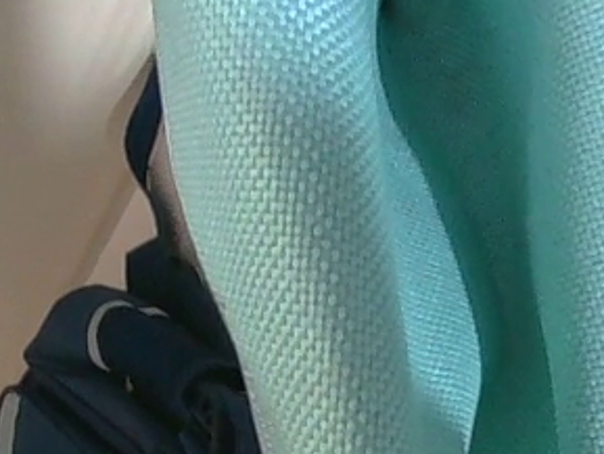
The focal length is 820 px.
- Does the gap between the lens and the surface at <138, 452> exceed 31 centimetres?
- Yes.
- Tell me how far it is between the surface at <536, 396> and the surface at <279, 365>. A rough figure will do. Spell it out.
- Four centimetres.
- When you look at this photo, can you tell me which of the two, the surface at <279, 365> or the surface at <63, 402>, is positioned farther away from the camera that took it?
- The surface at <63, 402>.
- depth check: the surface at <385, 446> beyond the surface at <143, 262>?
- No.
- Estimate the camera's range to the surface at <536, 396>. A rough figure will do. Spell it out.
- Ten centimetres.
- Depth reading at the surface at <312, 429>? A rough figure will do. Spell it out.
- Seven centimetres.
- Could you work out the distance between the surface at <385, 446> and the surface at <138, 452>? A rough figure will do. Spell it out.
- Thirty-six centimetres.
